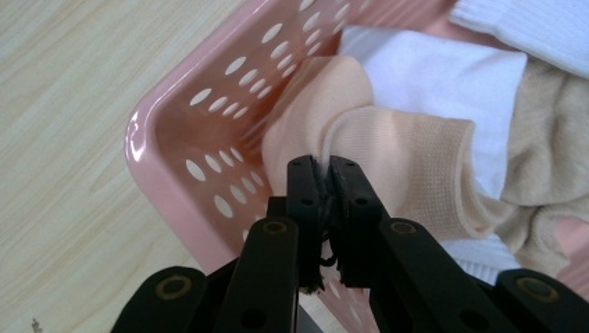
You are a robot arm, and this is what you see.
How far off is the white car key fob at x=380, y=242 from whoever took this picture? no white car key fob in view
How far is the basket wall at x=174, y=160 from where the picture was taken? about 9.2 cm
